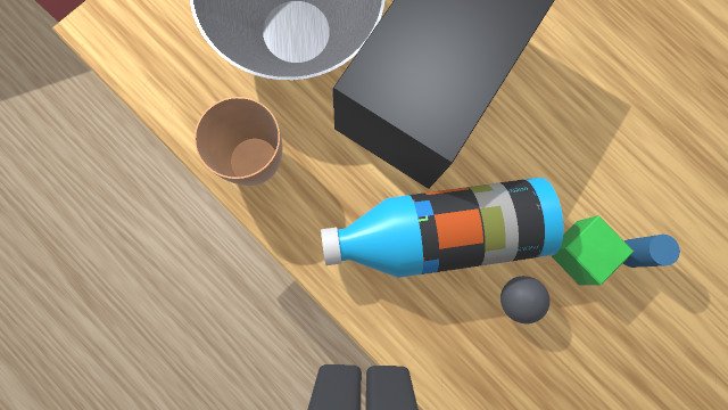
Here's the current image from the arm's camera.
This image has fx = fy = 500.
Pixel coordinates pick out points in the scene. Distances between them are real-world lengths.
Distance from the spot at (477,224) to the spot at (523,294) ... 0.07 m
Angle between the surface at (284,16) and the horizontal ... 0°
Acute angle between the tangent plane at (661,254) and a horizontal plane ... 0°
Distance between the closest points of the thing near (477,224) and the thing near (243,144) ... 0.06 m
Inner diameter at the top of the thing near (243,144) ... 0.06 m
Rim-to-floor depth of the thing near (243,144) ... 0.07 m
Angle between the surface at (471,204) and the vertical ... 63°
